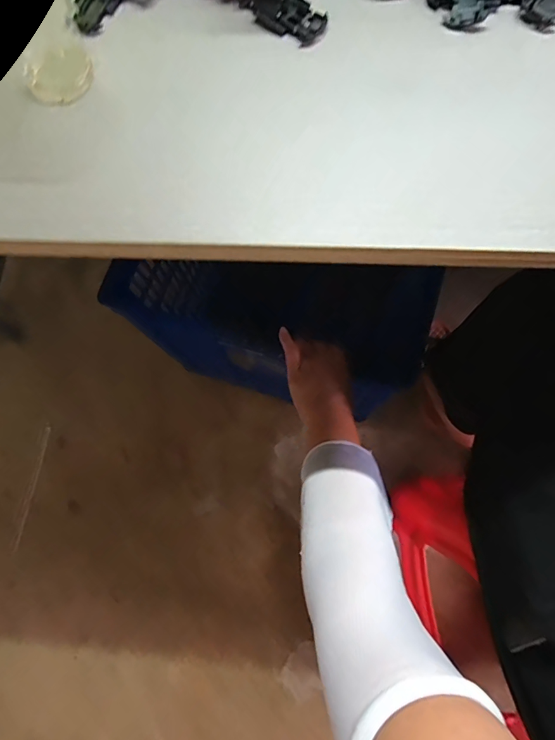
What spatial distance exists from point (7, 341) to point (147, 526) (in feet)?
1.87

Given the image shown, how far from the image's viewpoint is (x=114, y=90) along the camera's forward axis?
0.867 feet

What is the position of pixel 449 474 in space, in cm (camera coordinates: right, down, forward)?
(35.9, 21.8, 84.0)

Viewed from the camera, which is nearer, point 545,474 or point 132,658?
point 545,474

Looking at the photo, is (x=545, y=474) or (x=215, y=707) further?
(x=215, y=707)

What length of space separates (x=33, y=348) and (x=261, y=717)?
95.9cm

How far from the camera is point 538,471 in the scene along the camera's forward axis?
351 mm

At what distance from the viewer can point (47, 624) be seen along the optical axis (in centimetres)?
85.1

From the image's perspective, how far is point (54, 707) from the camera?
0.82 m

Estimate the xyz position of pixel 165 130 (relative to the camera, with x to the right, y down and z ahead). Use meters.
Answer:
(-0.072, -0.153, 0.258)

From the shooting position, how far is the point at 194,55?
267 mm

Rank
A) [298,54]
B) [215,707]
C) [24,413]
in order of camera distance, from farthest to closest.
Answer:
1. [24,413]
2. [215,707]
3. [298,54]

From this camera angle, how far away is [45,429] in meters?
0.95

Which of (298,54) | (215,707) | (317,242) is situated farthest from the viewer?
(215,707)

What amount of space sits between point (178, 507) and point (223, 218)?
0.78 metres

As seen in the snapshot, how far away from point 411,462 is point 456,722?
71.9cm

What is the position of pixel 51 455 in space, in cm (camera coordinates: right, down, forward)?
(-52.6, 20.0, 93.7)

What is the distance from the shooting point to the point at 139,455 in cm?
92.5

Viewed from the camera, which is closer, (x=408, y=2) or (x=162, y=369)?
(x=408, y=2)

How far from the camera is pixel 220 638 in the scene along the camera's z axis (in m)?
0.84

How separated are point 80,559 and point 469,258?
0.96 meters

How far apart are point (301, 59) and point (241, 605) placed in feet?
3.00

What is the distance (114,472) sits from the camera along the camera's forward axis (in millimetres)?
922
